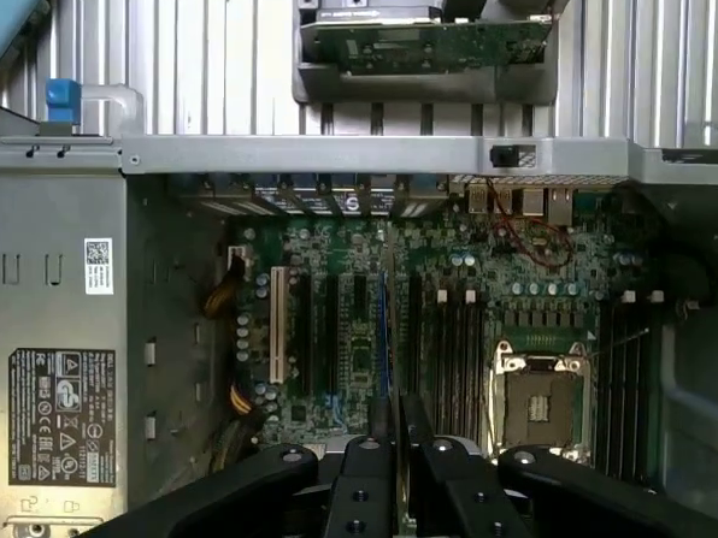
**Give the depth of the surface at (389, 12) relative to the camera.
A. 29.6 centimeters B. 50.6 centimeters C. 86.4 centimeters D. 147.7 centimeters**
A. 29.6 centimeters

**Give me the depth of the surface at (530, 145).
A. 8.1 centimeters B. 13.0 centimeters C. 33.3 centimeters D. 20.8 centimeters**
D. 20.8 centimeters

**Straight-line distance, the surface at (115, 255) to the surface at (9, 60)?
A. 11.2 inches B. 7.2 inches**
A. 11.2 inches

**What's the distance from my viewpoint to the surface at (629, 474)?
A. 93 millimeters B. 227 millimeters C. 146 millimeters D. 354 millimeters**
D. 354 millimeters

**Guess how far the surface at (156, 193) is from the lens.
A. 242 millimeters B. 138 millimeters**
A. 242 millimeters

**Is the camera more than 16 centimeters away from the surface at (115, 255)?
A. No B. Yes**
B. Yes

